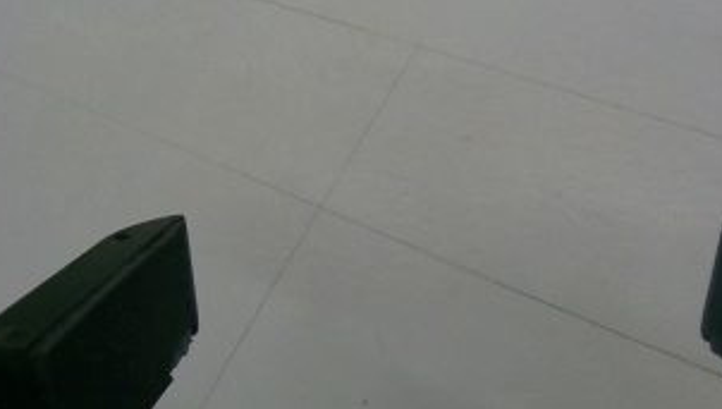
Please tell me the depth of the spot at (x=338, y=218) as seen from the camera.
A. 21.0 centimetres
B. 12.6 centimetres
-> A
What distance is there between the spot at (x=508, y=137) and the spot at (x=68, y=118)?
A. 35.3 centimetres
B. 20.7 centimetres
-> B
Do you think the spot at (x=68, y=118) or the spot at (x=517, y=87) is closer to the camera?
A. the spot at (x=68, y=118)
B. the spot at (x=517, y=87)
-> B
